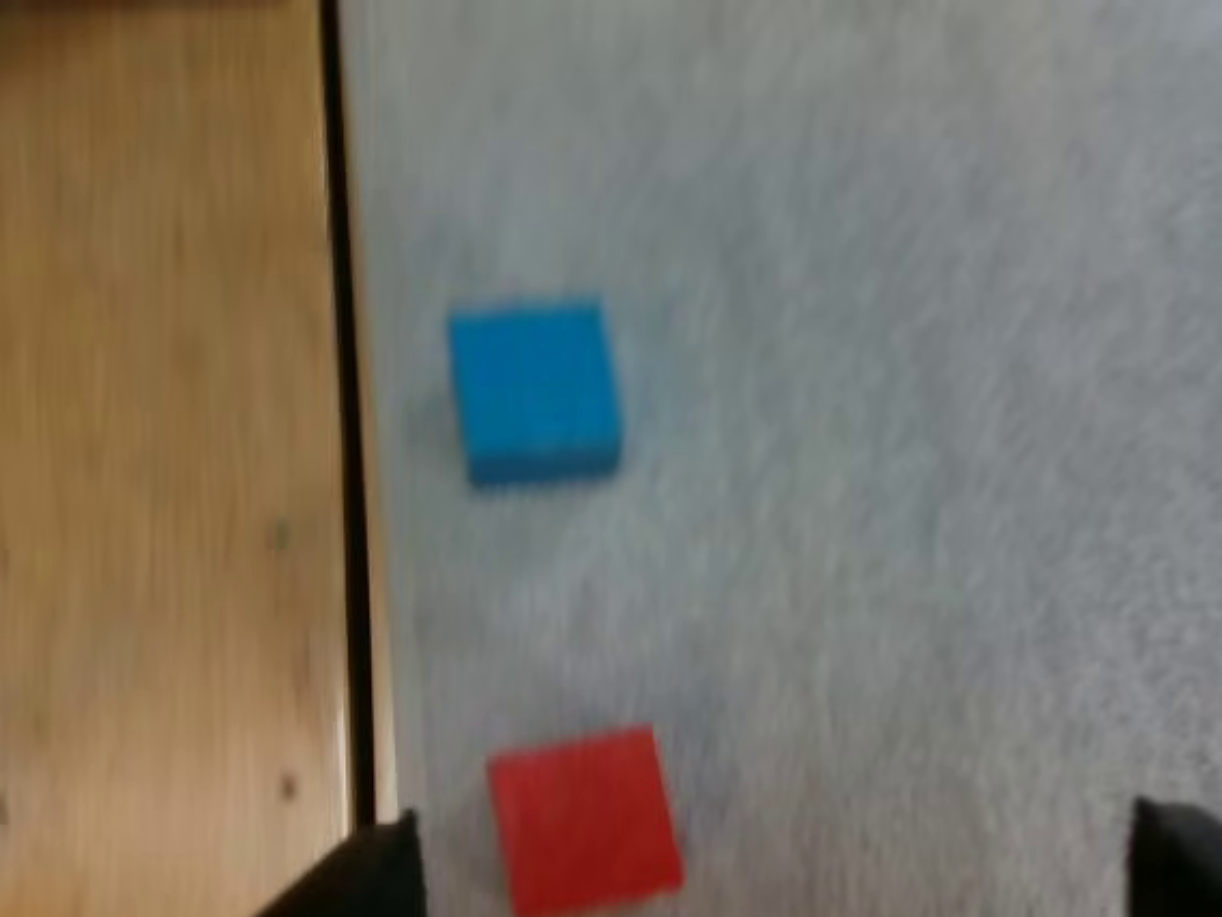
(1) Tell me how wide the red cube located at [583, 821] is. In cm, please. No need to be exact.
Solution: 4
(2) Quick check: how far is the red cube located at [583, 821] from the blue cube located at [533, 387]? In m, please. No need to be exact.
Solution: 0.11
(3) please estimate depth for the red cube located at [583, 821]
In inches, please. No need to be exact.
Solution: 12
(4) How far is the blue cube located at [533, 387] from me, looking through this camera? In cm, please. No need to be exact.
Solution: 33
